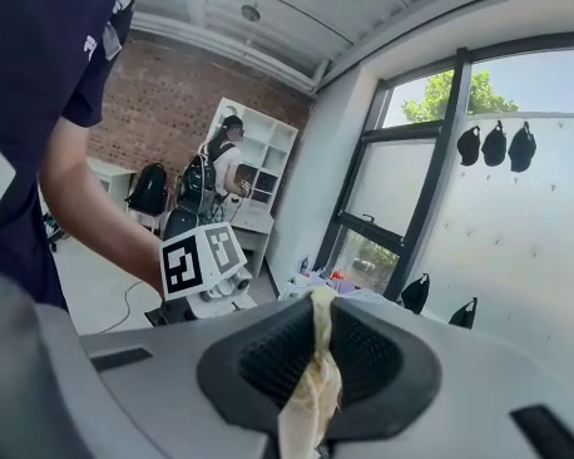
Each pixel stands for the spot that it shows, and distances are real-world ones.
The Euclidean distance from point [402, 176] to point [459, 78] measures 80 cm.
In the real scene, point [387, 123] and point [277, 137] are separated by 134 cm, point to point.
Comparing point [387, 123] with point [292, 58], the nearer to the camera is point [387, 123].
